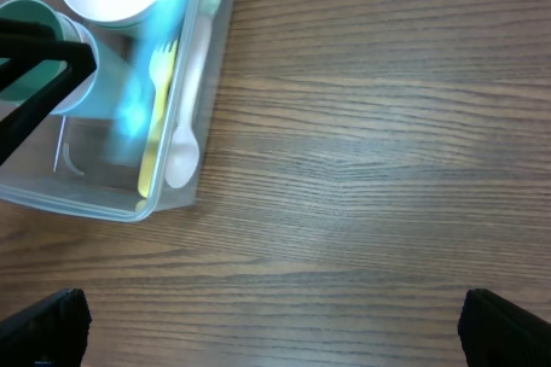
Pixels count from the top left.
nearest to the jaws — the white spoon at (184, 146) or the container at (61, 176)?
The white spoon
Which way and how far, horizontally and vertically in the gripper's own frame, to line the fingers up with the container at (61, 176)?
Left: 21.3 cm / down: 10.1 cm
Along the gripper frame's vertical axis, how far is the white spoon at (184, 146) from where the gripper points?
Down: 3.6 cm
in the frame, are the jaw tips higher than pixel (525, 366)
Yes
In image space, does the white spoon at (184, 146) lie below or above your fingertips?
Above
